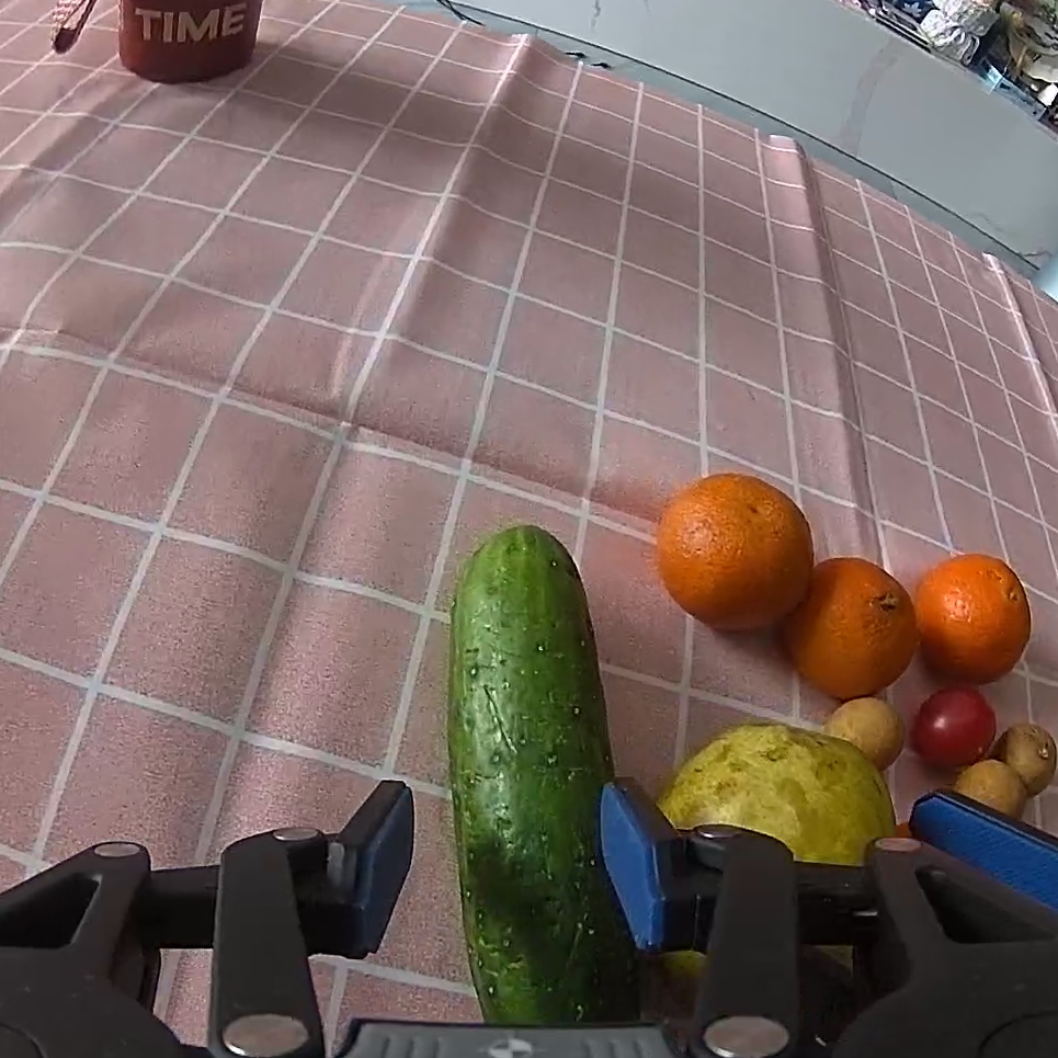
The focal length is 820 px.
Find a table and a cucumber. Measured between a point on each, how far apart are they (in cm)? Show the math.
Table: pixel (67, 421), depth: about 21.0 cm
Cucumber: pixel (533, 739), depth: about 17.2 cm
Gap across the image: about 15.7 cm
Depth gap = 21.0 - 17.2 = 3.8 cm
Straight-line distance = sqrt(gap across the image^2 + depth gap^2) = sqrt(15.7^2 + 3.8^2) = 16.2 cm
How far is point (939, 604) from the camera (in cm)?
24.7
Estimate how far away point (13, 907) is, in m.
0.07
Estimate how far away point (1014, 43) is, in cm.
118.1
